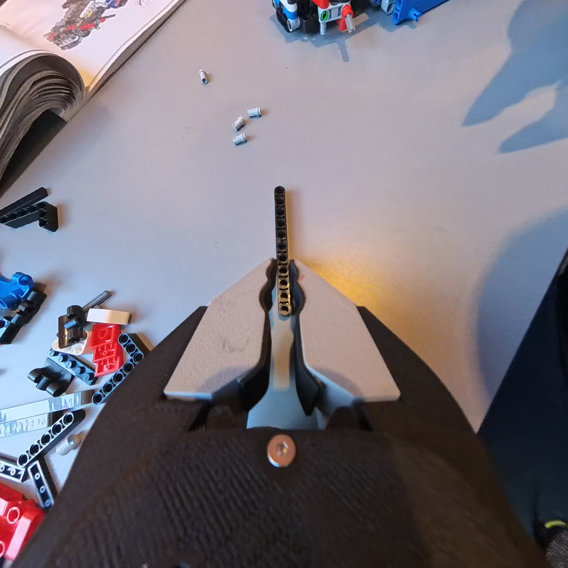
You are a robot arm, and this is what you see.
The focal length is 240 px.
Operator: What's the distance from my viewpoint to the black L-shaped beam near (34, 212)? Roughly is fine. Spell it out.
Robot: eighteen centimetres
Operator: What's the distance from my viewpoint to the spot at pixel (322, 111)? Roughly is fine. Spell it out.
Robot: eighteen centimetres
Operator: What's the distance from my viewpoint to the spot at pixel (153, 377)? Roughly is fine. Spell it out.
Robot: seven centimetres
